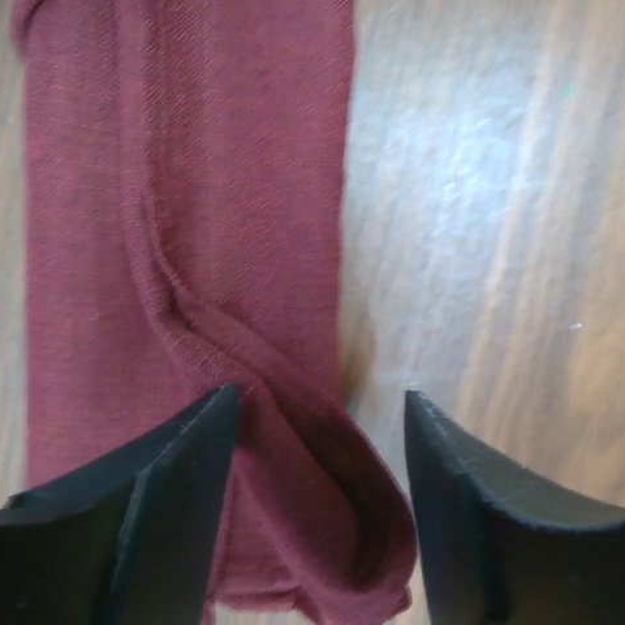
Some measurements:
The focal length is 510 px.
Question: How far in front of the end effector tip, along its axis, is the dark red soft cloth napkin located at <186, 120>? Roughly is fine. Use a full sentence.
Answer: The approach depth from the fingertips to the dark red soft cloth napkin located at <186, 120> is about 7 cm.

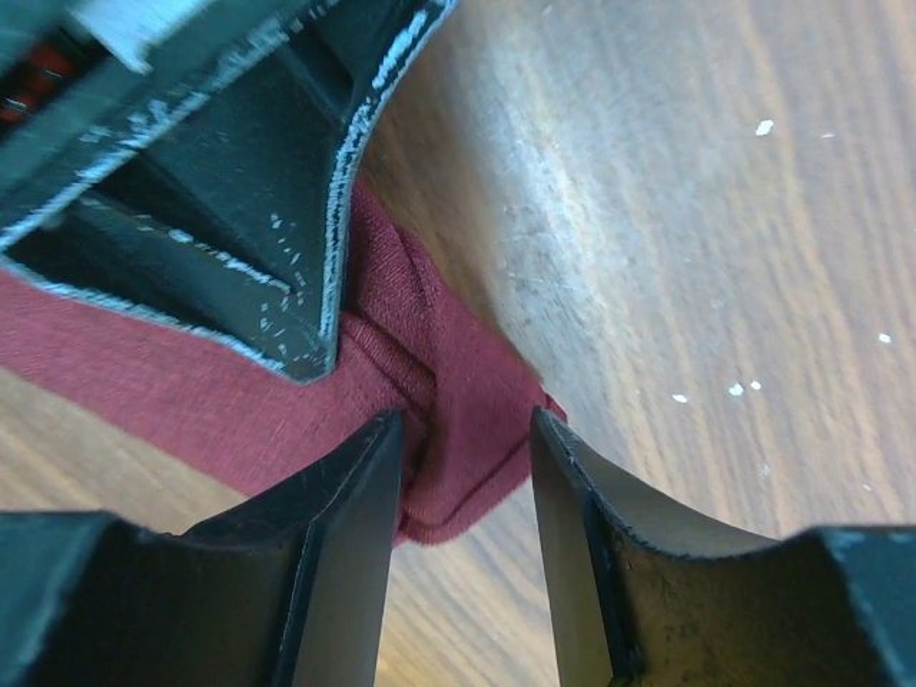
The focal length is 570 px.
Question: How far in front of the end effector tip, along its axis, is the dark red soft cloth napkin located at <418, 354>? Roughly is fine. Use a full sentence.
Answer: The approach depth from the fingertips to the dark red soft cloth napkin located at <418, 354> is about 2 cm.

